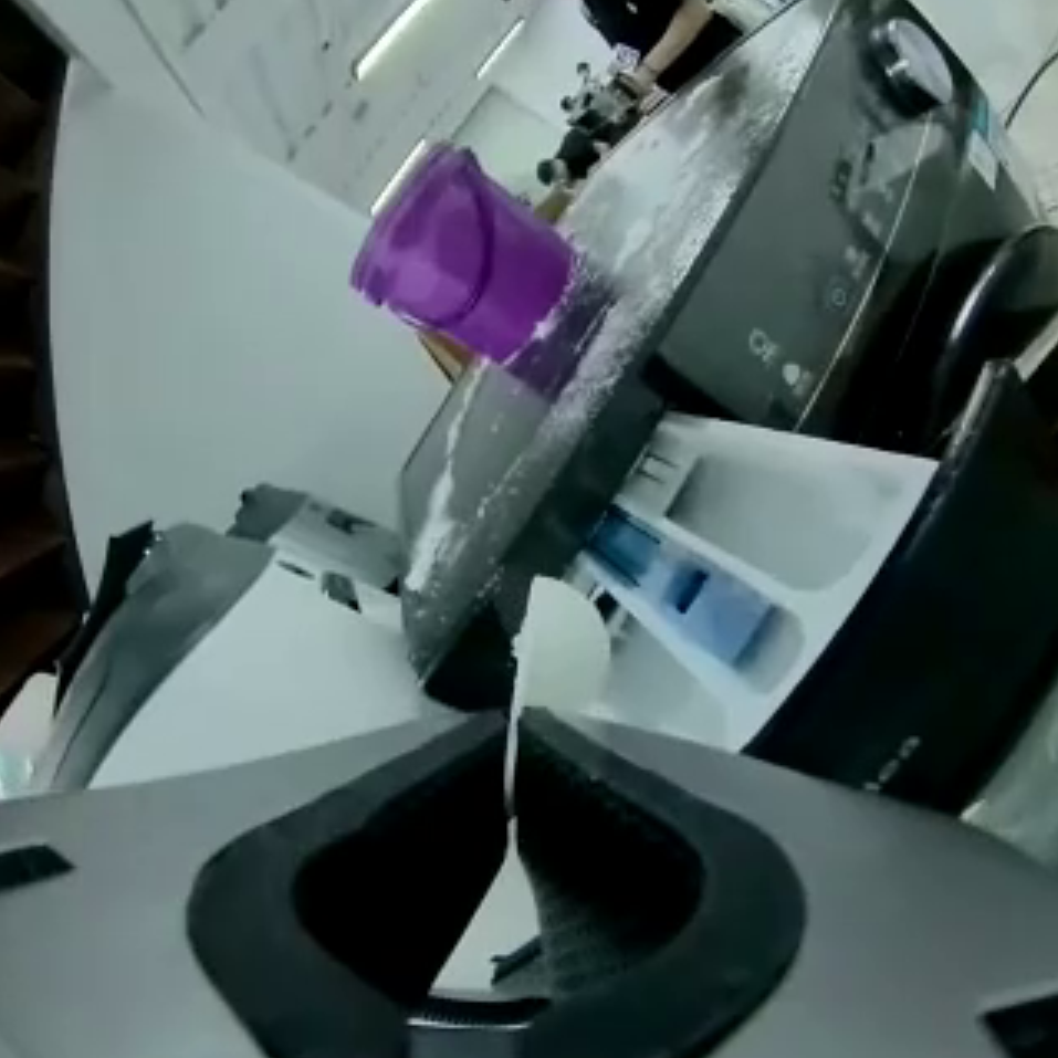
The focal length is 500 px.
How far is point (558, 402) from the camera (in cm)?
29.1
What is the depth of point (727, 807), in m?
0.066
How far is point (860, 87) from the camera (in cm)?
22.4
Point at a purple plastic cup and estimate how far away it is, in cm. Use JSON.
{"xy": [462, 253], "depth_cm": 40.1}
